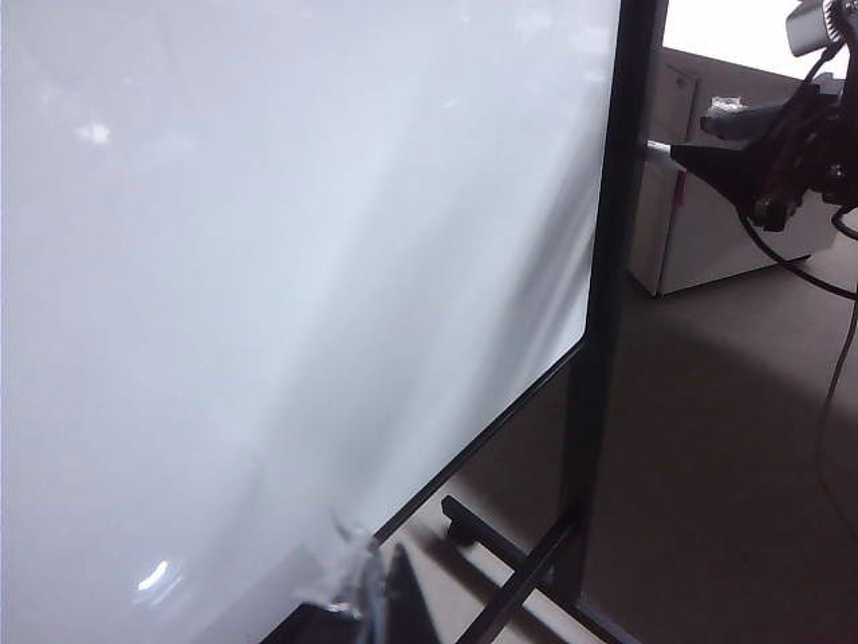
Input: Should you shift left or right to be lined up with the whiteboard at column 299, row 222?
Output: Left.
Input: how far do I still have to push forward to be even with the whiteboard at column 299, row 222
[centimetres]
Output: 20.3 centimetres from the fingertips.
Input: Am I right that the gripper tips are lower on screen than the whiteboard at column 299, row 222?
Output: Yes.
